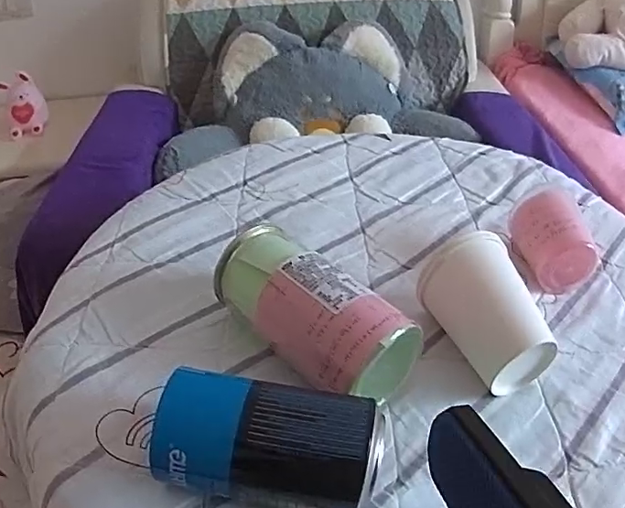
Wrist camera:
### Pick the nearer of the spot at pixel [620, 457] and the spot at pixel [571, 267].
The spot at pixel [620, 457].

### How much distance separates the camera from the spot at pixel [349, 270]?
45.2cm.

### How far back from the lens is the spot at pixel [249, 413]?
26.5cm.

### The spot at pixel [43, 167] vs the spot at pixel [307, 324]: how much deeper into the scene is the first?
77.9cm.

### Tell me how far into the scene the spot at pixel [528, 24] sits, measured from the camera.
130.4cm.

